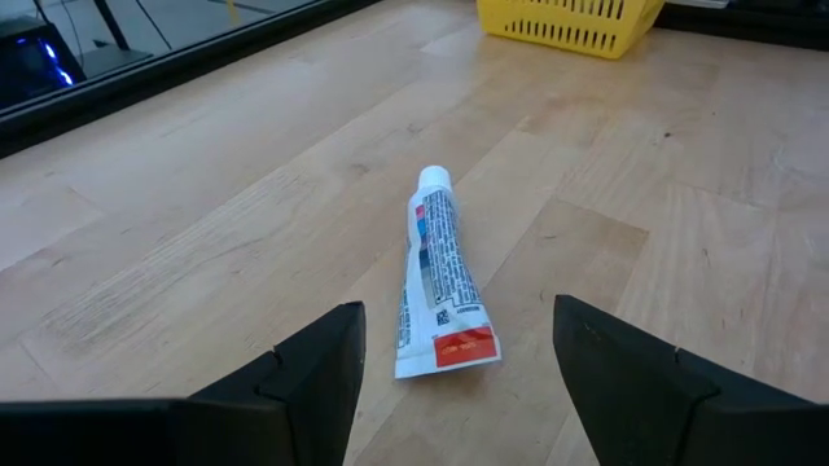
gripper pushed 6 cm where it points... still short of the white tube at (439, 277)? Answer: no
